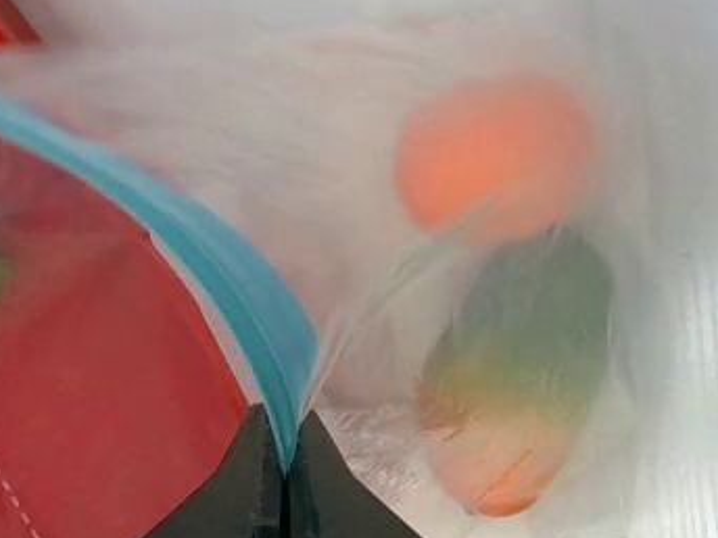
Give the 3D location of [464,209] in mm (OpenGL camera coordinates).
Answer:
(46, 26, -371)

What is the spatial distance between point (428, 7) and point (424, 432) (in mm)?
192

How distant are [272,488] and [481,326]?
0.271 meters

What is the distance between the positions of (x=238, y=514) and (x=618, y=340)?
0.289m

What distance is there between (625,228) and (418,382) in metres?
0.111

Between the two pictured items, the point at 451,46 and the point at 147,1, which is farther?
the point at 147,1

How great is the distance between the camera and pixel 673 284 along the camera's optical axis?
0.348 m

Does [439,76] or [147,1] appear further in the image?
[147,1]

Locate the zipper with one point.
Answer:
(213,261)

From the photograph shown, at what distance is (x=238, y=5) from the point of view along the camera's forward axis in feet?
1.350

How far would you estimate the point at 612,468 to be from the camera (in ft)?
1.166

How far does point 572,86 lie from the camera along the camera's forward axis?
0.360 metres

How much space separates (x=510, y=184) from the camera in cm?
36.5

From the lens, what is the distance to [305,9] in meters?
0.400

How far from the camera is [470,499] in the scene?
363 mm

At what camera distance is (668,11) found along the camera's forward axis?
0.347 metres

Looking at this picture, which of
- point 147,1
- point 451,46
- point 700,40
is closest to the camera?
point 700,40

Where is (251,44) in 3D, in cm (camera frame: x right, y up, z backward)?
(-5.4, 11.1, -41.0)
